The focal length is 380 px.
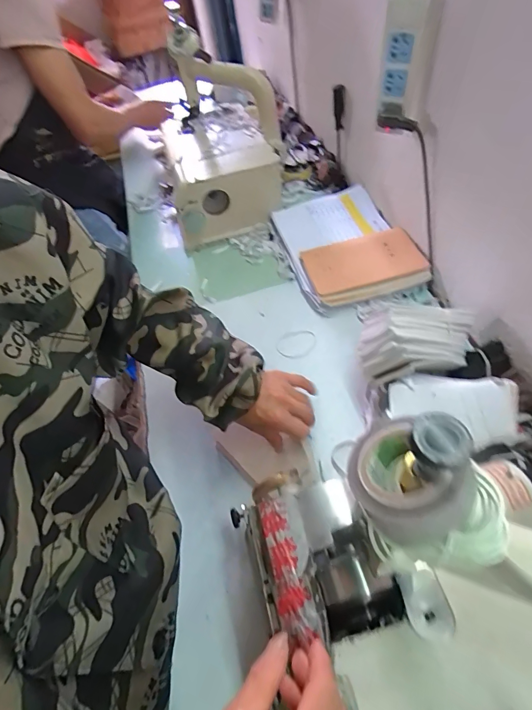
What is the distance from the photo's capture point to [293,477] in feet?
1.29

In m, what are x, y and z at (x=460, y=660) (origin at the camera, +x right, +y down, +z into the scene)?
(0.143, 0.225, 0.284)

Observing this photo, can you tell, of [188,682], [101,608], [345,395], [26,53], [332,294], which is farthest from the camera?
[26,53]

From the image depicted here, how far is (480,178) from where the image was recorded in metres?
0.57

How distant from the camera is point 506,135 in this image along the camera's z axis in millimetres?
484

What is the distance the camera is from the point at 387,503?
16.6cm

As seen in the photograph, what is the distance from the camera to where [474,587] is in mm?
306

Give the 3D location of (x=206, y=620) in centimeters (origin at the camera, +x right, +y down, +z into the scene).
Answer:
(-6.8, 30.1, 43.6)

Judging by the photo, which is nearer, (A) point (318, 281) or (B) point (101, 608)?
(B) point (101, 608)

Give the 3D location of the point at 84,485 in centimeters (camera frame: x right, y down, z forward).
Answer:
(-15.2, 10.9, 32.2)

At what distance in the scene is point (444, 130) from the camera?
536 mm

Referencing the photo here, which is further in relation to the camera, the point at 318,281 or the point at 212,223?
the point at 212,223

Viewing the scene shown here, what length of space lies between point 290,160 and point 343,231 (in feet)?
1.03

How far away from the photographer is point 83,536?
12.63 inches

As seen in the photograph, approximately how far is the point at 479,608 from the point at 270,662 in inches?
6.62

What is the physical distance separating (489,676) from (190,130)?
1041 mm

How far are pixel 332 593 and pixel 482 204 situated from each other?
589 millimetres

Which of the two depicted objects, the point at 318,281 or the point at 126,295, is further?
the point at 318,281

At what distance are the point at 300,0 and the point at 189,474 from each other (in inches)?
42.61

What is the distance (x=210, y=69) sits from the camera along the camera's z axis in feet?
2.60

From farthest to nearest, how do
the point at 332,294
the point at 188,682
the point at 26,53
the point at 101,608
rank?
the point at 26,53 → the point at 332,294 → the point at 188,682 → the point at 101,608

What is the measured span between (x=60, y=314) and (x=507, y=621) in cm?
42.7

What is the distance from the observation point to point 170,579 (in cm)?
38.2
